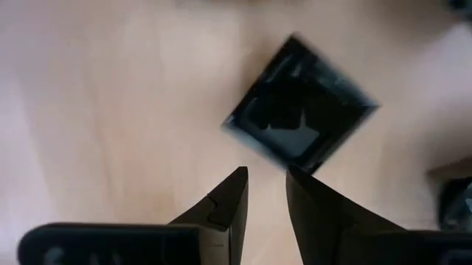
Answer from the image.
In the gripper's camera frame: up or down to point at the square plate at x=302, y=114?
Up
find the forward offset of the square plate at x=302, y=114 from the fingertips along the gripper's axis
Use m. A rough figure will do.
0.05 m
Relative to my gripper, is the square plate at x=302, y=114 on the left or the right?
Right
